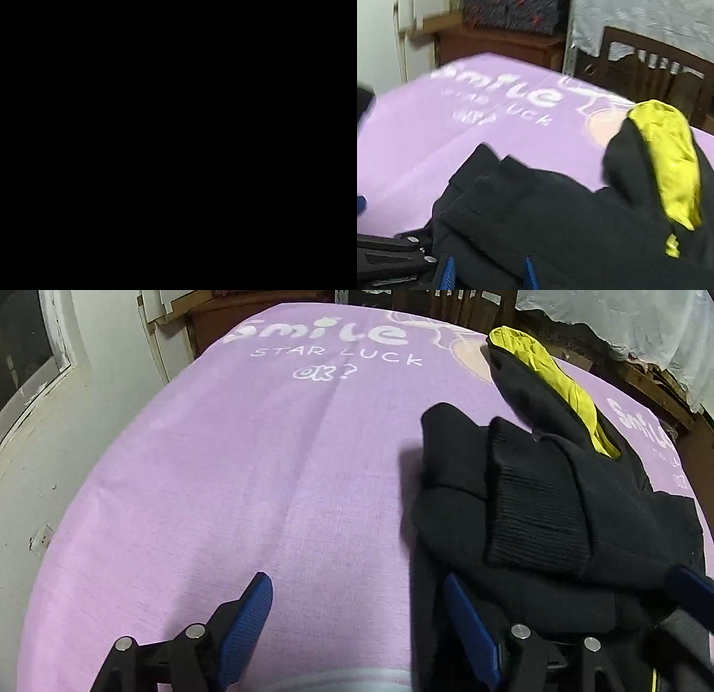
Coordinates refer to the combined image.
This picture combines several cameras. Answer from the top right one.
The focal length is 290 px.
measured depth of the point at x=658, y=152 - 30.9 centimetres
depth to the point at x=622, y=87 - 89.8 centimetres
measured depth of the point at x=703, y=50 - 77.2 centimetres
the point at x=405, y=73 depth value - 122.5 centimetres
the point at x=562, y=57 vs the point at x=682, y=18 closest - the point at x=682, y=18
